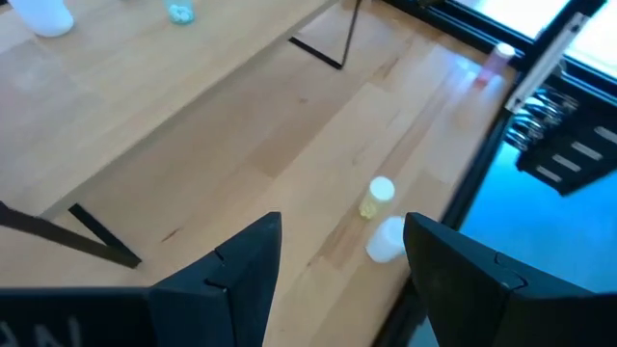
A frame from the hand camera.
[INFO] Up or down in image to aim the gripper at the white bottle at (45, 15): up
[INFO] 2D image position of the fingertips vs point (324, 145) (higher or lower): lower
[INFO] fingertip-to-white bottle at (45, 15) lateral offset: 22.7 cm to the left
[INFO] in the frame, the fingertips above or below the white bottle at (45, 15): below
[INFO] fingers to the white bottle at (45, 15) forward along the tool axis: 18.3 cm
